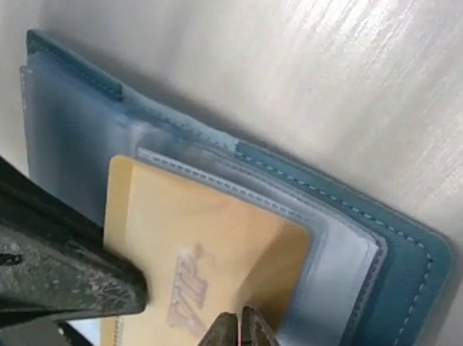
If you were moving the card holder at pixel (399, 301) instead, would you move it left or right, as the camera sees it, to put it dead centre?
Answer: left
Is the card holder at pixel (399, 301) closer to the right or left edge of the photo?
Answer: right
